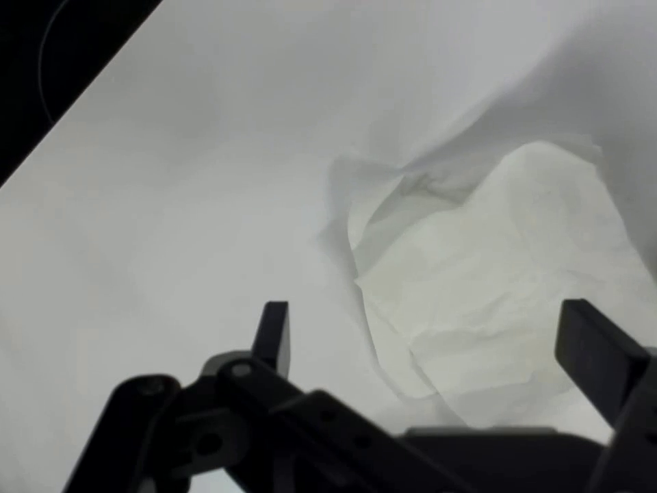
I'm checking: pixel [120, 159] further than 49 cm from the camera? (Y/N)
N
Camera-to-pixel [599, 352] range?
13.6 cm
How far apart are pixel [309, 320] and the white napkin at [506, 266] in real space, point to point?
10.3 cm
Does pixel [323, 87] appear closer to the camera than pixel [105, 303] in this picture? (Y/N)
Y
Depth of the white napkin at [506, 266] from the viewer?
24.5 cm
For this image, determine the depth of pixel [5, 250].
27.0 cm
